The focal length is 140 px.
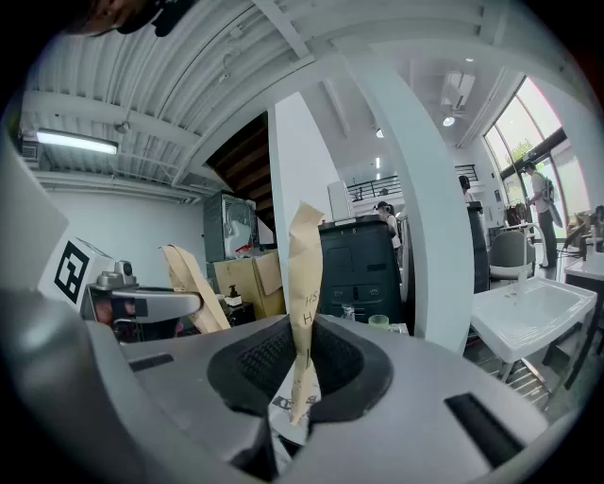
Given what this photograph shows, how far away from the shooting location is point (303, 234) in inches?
3.04

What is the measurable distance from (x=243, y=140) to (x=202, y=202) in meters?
2.20

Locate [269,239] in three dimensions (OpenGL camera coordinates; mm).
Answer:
(-740, 64, -3015)

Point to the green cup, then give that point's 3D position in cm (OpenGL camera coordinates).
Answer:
[380,320], at (31.0, -31.5, -49.3)

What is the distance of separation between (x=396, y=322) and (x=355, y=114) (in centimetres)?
544.7

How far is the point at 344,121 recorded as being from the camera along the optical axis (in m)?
3.67

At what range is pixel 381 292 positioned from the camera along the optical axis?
79.3cm

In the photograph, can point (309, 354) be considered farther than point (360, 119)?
No

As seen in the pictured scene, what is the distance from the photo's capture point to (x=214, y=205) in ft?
5.11

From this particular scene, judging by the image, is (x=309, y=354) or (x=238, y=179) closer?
(x=309, y=354)

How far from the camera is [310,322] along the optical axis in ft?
0.29

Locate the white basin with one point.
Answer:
(528, 306)

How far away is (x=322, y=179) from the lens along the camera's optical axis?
2.04 m

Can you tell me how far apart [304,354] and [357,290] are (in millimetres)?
865

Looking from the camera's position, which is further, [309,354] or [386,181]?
[386,181]

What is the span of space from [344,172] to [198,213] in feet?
18.34

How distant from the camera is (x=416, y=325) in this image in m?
0.59

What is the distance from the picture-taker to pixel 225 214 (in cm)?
151.9

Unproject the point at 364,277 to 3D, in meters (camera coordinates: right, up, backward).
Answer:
(0.379, -0.217, -0.837)
